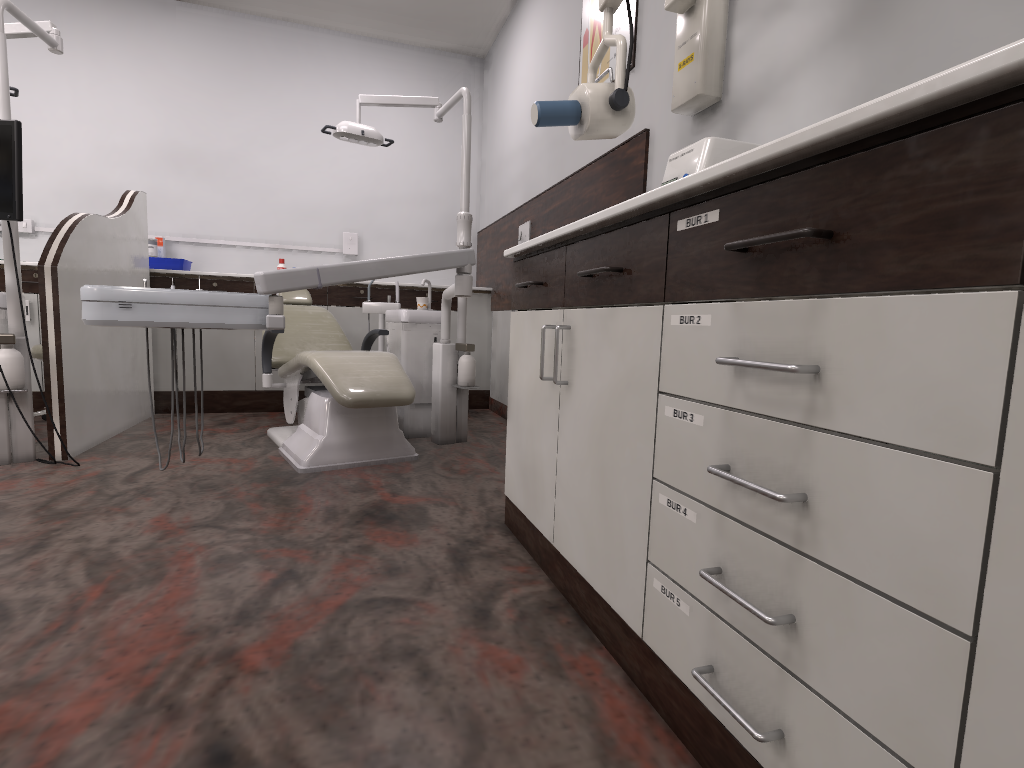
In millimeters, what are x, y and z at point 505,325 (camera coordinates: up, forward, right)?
(402, 3723, -45)

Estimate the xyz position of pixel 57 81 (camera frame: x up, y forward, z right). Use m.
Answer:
(1.967, 3.522, -2.956)

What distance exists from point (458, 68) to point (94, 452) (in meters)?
3.641

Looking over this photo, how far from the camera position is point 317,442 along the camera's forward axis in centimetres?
231.3

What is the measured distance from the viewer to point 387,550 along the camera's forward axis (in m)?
1.544

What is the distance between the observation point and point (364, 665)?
3.371ft

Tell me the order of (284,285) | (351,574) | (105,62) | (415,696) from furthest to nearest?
(105,62) → (284,285) → (351,574) → (415,696)

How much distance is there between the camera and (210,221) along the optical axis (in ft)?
12.714

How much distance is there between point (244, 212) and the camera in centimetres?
393.4

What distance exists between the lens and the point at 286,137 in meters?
3.960

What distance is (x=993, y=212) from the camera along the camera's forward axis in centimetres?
44.8

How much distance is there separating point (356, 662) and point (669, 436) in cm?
72.8

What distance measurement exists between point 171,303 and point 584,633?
142.7 centimetres

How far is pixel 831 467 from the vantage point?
0.595 metres

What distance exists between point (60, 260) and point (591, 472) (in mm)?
2461

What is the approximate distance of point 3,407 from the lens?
2.219 m

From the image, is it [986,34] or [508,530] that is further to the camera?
[508,530]

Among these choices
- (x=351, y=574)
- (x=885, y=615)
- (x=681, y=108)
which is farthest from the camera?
(x=681, y=108)

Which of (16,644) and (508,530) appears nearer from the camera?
(16,644)

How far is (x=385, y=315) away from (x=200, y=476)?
139.3 centimetres

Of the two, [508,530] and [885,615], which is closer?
[885,615]

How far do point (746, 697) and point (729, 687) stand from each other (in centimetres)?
3.3

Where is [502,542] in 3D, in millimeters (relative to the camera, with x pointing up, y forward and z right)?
(-477, 1629, -29)
